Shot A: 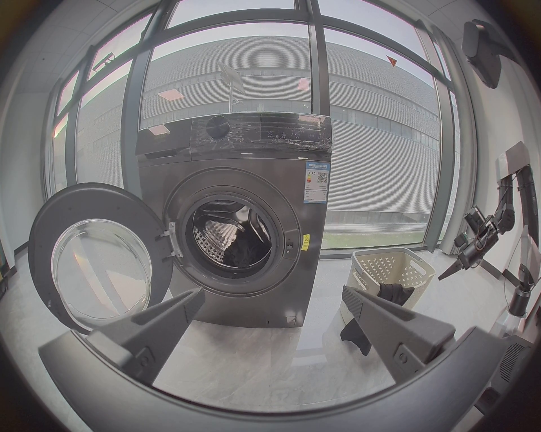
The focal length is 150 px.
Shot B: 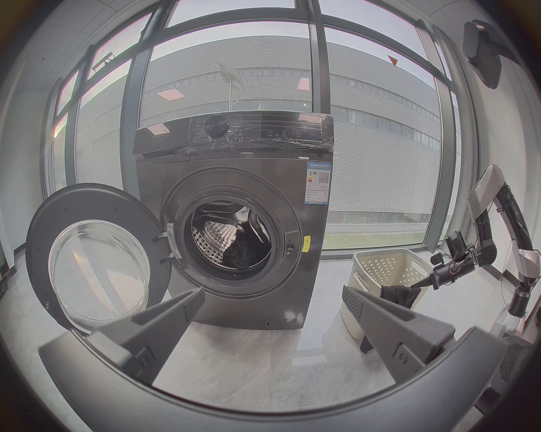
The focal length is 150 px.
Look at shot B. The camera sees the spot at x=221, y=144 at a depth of 32.9cm.
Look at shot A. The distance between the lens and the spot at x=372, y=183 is 97.9cm.
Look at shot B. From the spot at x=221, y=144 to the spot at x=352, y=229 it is 116.1cm.
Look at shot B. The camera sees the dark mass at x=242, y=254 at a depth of 52.7cm.
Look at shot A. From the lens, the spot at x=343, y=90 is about 77.3cm away.
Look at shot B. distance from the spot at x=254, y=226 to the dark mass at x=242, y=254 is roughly 13.5cm
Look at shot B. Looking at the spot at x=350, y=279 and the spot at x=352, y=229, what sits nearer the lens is the spot at x=350, y=279.
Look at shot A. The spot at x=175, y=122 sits 32.6cm from the camera.
